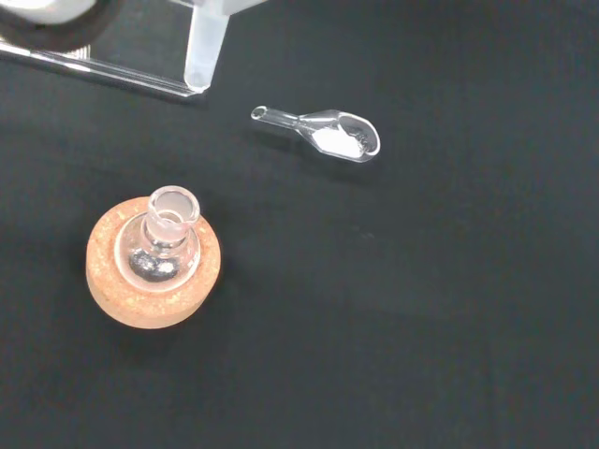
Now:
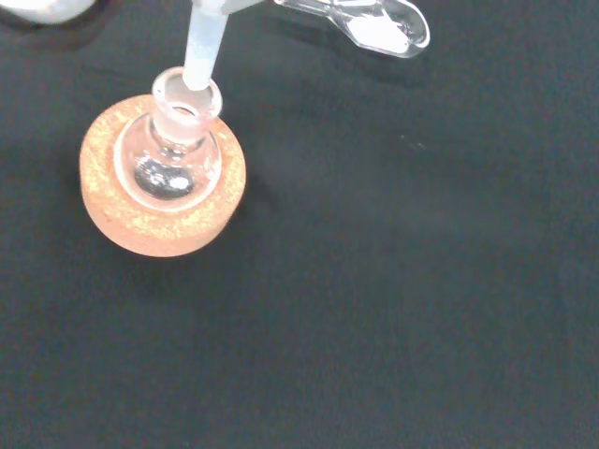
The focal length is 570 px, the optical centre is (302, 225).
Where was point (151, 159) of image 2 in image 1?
[143, 251]
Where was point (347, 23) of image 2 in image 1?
[312, 134]
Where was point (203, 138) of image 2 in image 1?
[184, 238]
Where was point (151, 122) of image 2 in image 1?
[144, 224]
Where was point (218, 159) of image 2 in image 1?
[198, 250]
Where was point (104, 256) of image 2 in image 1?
[101, 328]
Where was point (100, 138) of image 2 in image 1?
[104, 233]
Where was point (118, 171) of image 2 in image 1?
[117, 259]
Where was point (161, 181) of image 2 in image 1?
[151, 267]
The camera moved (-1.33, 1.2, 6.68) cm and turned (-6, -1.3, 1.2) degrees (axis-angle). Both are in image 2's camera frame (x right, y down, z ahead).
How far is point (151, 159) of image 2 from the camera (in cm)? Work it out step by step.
Same point in image 1: (143, 251)
Lens distortion: small
Without the rotation = (143, 251) rotated by (6, 1.3, -1.2) degrees = (157, 194)
Disparity in y = 194 - 159 = 35 px
Pixels from centre = 194 - 225 = -31 px
Depth = (focal length * move down - pixels from centre * move ahead) / disparity = (570 * 1.2 - (-31) * 6.68) / 35 = (684 - (-207.08)) / 35 = 891.08 / 35 = 25.5 cm
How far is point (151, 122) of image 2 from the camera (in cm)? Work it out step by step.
Same point in image 1: (144, 224)
Lens distortion: small
Without the rotation = (144, 224) rotated by (6, 1.3, -1.2) degrees = (156, 167)
Disparity in y = 167 - 122 = 45 px
Pixels from centre = 167 - 225 = -58 px
Depth = (focal length * move down - pixels from centre * move ahead) / disparity = (570 * 1.2 - (-58) * 6.68) / 45 = (684 - (-387.44)) / 45 = 1071.44 / 45 = 23.8 cm
